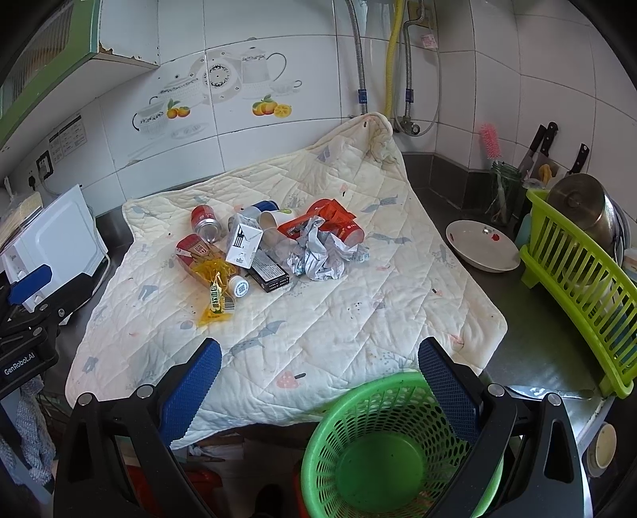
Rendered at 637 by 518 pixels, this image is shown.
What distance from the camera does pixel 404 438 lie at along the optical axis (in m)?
0.401

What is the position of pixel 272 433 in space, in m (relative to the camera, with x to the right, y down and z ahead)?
(-0.183, 0.661, 0.831)

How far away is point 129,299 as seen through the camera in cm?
39.5

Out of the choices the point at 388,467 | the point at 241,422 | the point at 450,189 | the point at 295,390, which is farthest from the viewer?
the point at 450,189

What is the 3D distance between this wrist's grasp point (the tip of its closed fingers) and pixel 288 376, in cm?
18.7

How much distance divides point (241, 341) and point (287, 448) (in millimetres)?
756

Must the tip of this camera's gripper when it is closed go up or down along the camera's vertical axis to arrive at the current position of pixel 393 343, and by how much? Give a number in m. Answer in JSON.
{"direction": "down", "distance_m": 0.059}

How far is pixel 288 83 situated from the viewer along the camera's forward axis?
0.479 meters

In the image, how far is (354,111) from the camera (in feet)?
1.825

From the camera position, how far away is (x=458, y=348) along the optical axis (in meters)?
0.296

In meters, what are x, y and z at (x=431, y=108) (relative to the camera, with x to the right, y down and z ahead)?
(0.343, -0.493, 0.562)

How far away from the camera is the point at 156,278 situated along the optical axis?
44.1 cm

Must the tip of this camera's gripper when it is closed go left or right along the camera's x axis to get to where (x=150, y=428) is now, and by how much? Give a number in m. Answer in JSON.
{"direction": "left", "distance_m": 0.050}

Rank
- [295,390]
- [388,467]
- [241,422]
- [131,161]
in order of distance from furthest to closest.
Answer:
1. [131,161]
2. [388,467]
3. [241,422]
4. [295,390]

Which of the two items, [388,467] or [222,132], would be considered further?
[222,132]

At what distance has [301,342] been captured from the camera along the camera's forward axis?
1.058 feet

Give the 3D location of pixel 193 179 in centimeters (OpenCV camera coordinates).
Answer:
(-34.0, -25.0, 57.7)

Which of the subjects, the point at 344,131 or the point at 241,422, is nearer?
the point at 241,422

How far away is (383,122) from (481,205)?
40.6 cm

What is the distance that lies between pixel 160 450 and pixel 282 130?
0.661m

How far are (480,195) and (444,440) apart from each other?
2.088ft

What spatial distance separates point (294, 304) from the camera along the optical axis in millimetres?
375

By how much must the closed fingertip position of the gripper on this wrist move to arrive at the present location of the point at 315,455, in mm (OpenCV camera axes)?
(-4, 186, 107)

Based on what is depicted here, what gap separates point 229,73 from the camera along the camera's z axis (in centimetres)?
42.3

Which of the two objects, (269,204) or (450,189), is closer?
(269,204)

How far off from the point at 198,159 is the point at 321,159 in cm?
32.8

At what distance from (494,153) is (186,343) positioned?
79.7 cm
